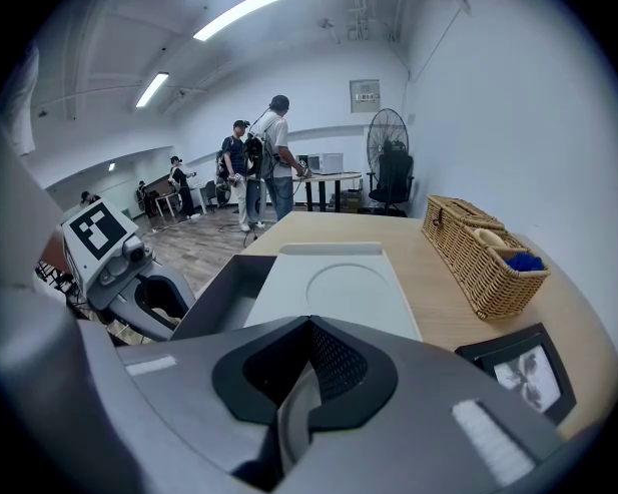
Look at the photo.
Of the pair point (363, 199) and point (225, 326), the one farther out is point (363, 199).
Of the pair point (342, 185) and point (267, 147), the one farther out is point (342, 185).
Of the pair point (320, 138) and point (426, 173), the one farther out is point (320, 138).
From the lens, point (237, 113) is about 226 cm away.
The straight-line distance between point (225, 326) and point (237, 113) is 370 cm.
